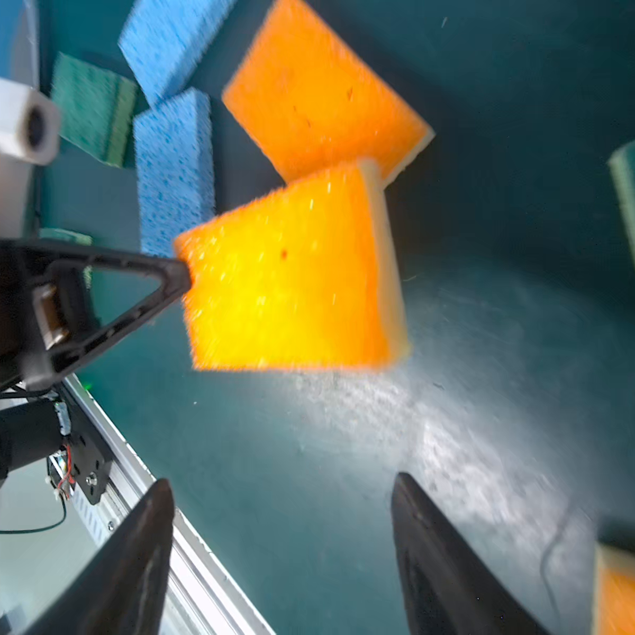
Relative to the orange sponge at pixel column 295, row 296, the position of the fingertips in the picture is lower.
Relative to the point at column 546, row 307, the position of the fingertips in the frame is lower.
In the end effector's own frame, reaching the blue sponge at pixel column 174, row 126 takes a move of 7.7 cm to the left, 7.6 cm up and 23.6 cm forward.
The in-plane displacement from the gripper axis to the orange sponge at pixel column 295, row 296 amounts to 0.8 cm to the right and 2.1 cm up.
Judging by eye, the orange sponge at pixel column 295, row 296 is 15.1 cm from the camera.
